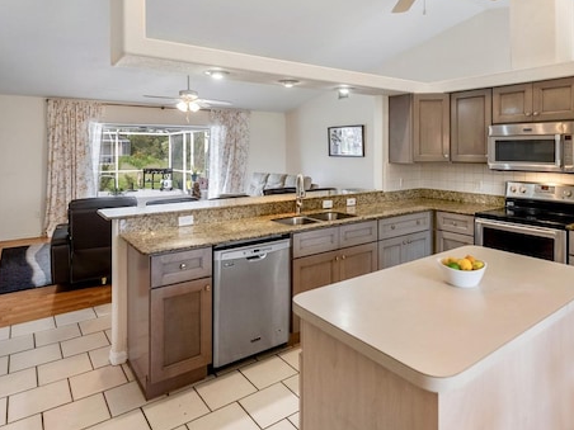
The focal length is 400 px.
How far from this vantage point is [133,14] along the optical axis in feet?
7.41

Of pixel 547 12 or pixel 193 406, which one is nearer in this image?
pixel 193 406

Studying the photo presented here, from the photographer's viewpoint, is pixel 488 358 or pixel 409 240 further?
pixel 409 240

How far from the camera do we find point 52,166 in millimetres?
7023

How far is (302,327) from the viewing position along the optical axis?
161cm

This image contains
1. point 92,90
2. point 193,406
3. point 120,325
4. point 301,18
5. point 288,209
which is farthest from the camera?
point 92,90

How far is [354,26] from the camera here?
16.0 feet

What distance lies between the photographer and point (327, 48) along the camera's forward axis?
546 cm

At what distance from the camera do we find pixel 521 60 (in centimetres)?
328

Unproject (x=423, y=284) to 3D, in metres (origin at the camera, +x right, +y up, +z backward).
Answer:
(0.60, -0.30, -1.73)

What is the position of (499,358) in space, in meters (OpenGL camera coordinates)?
(0.63, -0.42, -1.17)

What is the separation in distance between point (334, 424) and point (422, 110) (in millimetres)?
3404

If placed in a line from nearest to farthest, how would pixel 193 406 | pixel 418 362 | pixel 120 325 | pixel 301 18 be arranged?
pixel 418 362
pixel 193 406
pixel 120 325
pixel 301 18

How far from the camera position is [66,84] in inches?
243

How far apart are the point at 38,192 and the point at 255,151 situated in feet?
13.5

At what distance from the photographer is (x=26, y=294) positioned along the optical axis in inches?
170

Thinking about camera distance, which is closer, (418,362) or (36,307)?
(418,362)

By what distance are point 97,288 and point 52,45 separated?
2.75 meters

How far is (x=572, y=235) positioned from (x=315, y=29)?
356cm

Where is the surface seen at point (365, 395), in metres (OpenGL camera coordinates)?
(0.26, -0.58, -1.32)

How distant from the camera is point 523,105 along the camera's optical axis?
3325 millimetres

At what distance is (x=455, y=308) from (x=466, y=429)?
408 mm

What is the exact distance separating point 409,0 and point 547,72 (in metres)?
1.40
